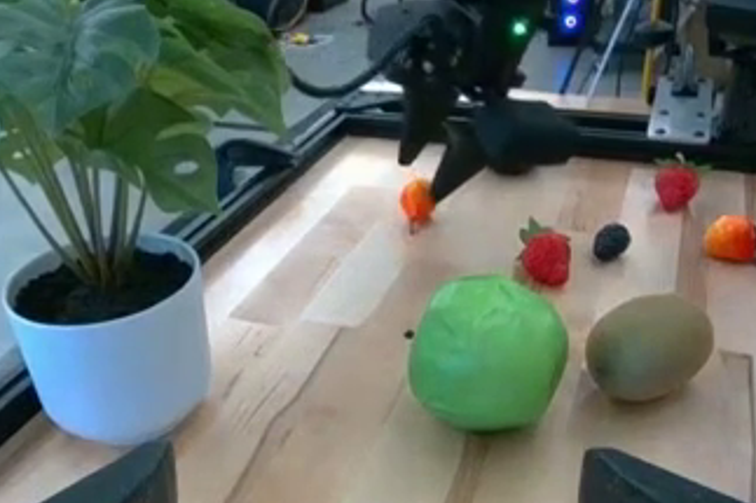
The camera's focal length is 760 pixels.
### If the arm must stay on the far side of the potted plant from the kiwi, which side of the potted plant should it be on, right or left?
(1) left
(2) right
1

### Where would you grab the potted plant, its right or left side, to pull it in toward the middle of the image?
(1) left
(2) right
2

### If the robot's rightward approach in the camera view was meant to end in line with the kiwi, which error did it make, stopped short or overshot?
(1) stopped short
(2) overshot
1

